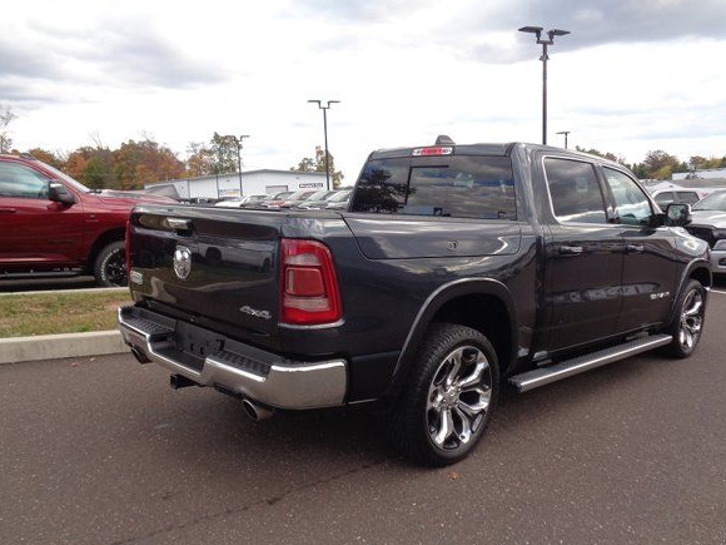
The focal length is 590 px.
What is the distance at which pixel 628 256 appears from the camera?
14.6 ft

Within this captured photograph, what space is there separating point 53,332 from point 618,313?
16.1ft

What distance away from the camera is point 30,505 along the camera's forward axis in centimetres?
286

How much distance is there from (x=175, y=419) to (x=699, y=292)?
4751 mm

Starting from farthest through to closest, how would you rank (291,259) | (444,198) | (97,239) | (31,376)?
(97,239) > (31,376) > (444,198) > (291,259)

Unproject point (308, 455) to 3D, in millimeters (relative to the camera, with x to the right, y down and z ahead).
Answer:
(-316, 1062, 3400)

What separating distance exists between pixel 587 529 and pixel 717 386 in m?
2.66

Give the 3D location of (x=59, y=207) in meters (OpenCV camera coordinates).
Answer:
(-3.85, -0.83, 7.50)

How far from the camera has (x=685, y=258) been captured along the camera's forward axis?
519cm

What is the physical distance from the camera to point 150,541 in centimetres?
257

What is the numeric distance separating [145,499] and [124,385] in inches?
71.9

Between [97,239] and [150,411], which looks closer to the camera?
[150,411]

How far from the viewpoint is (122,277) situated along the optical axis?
7.98 meters

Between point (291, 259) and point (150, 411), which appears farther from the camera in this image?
point (150, 411)

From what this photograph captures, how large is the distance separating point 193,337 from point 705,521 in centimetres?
272

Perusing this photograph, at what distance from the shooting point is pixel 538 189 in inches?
151

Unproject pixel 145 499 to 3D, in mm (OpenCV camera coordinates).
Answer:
(-1081, 1128, 2915)

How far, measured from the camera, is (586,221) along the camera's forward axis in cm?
418

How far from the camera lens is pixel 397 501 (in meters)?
2.91

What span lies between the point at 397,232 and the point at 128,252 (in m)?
1.99

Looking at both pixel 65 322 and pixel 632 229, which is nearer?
pixel 632 229

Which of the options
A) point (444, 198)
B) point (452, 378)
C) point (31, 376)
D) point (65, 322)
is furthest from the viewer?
point (65, 322)

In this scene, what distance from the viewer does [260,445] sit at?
3.52 meters
